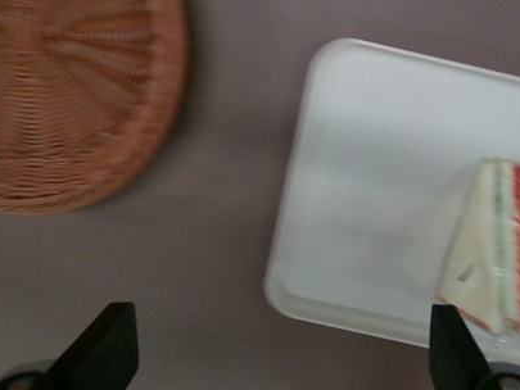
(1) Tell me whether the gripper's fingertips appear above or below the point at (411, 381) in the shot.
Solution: above
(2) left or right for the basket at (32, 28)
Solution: left
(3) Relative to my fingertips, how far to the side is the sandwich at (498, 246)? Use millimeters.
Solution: 164 to the right
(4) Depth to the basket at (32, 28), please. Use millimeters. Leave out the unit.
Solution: 420
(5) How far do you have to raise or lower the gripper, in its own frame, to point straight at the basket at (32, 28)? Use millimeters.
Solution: 111 up
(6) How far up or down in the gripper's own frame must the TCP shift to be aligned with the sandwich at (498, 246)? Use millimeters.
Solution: 75 down
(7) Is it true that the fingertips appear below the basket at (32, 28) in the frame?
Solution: yes
